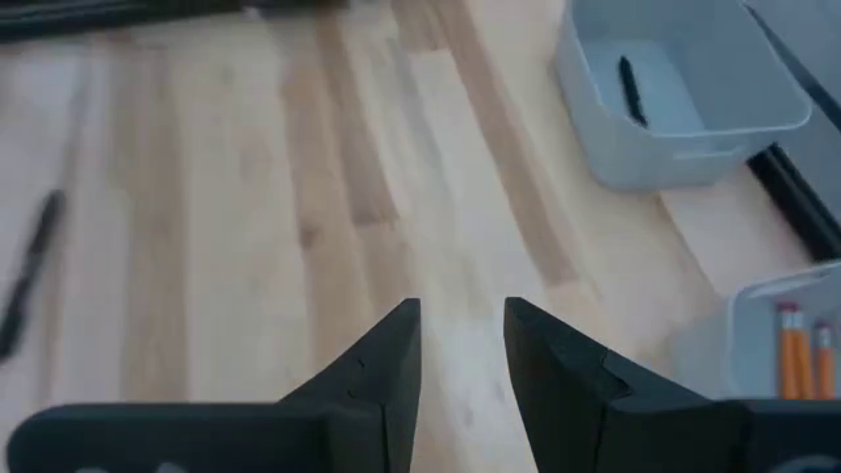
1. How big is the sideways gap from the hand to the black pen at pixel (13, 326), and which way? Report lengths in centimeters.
30.2 centimeters to the left
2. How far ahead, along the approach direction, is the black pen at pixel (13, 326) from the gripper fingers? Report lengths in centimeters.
16.3 centimeters
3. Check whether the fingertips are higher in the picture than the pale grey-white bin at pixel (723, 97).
Nope
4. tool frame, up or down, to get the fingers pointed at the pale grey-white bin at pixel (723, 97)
Up
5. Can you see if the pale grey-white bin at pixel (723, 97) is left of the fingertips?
Nope
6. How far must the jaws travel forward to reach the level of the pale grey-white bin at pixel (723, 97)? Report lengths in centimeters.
31.0 centimeters
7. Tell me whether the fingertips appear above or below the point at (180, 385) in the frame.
Above
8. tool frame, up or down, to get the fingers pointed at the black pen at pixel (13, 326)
Down
